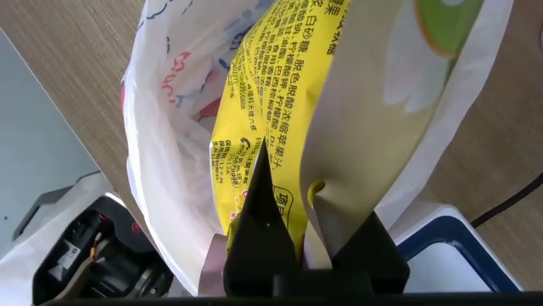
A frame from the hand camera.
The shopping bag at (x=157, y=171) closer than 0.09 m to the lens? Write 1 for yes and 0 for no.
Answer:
0
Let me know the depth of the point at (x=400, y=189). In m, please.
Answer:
Around 0.157 m.
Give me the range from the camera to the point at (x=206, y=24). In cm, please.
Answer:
Roughly 21.9 cm from the viewpoint.
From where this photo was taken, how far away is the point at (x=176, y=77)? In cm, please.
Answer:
Close to 22.2 cm.
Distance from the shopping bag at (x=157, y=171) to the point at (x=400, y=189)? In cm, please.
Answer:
Straight line: 14.2 cm.
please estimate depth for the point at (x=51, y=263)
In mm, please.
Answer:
746 mm from the camera.
